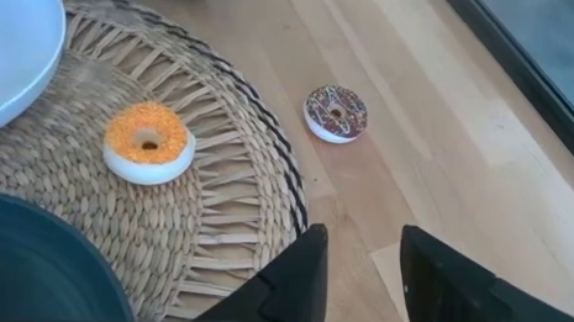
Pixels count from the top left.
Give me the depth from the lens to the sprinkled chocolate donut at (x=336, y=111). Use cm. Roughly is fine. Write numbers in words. thirty centimetres
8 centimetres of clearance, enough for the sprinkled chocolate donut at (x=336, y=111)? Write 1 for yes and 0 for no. 1
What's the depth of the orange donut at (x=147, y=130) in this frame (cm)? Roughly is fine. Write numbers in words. twenty-three centimetres
